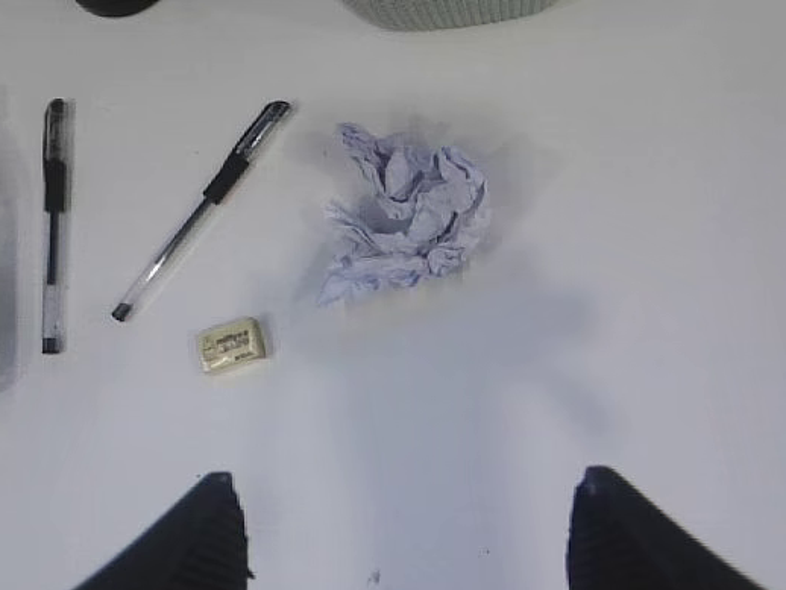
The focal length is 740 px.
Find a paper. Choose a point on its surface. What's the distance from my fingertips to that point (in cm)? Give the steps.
Where the fingertips would meet: pixel (400, 491), depth ≈ 12.1 cm
Paper: pixel (405, 213), depth ≈ 37.0 cm
Ahead = object depth − fingertip depth = 37.0 − 12.1 = 24.9 cm
Right of the fingertips ≈ 0.0 cm
Down from the fingertips ≈ -8.6 cm
Distance = √(ahead² + right² + down²) = √(24.9² + 0.0² + (-8.6)²) = 26.3 cm
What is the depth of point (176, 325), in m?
0.408
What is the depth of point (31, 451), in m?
0.415
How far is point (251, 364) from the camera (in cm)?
39.5
